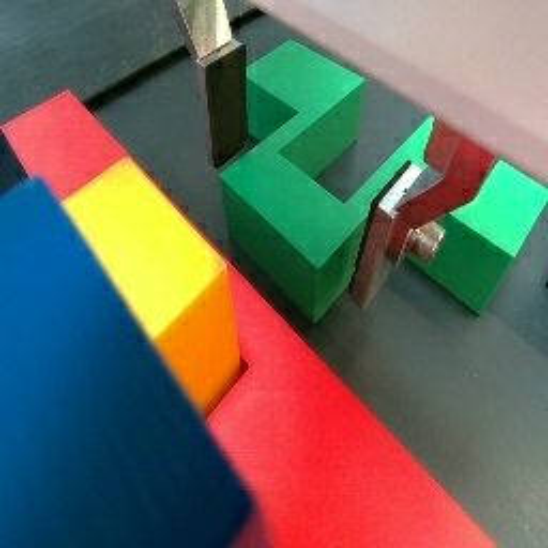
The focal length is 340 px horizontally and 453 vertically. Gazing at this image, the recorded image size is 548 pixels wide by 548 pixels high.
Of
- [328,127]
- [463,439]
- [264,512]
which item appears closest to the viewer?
[264,512]

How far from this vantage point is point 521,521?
0.110 metres

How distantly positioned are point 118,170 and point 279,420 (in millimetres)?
56

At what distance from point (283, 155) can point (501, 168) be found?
0.326 ft

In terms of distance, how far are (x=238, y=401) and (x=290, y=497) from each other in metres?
0.019

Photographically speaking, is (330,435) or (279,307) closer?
(330,435)

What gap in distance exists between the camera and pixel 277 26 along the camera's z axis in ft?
0.976

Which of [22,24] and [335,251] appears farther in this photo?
[22,24]

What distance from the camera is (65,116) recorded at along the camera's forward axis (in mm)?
139

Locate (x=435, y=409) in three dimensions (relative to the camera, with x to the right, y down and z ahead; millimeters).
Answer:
(65, 39, 129)

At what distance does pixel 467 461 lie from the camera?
4.71 inches

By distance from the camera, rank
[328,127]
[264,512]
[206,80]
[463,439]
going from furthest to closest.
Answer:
[328,127] → [206,80] → [463,439] → [264,512]

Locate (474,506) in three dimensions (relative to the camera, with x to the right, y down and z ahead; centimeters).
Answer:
(7.0, 5.9, 11.3)

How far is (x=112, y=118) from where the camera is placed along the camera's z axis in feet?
0.779

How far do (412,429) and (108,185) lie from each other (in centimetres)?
11.9

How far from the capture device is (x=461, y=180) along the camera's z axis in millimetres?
93

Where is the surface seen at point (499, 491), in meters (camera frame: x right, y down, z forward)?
(0.080, 0.056, 0.115)

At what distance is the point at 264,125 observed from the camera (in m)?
0.206

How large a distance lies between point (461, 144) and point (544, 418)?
93mm

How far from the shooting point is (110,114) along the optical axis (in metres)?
0.240

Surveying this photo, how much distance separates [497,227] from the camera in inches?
5.21

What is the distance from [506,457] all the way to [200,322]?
0.122 meters
